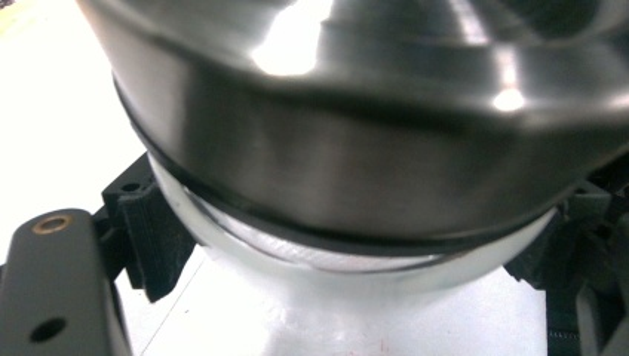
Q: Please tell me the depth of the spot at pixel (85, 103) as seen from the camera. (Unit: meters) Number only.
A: 0.272
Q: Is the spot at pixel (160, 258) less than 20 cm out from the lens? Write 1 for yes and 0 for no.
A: 1
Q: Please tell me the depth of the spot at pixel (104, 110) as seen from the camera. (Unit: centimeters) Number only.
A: 26.8
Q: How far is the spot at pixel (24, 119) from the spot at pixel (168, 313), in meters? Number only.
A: 0.211
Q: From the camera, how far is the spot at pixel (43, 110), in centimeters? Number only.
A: 26.5
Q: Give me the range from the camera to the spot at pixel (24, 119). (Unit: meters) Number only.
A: 0.258
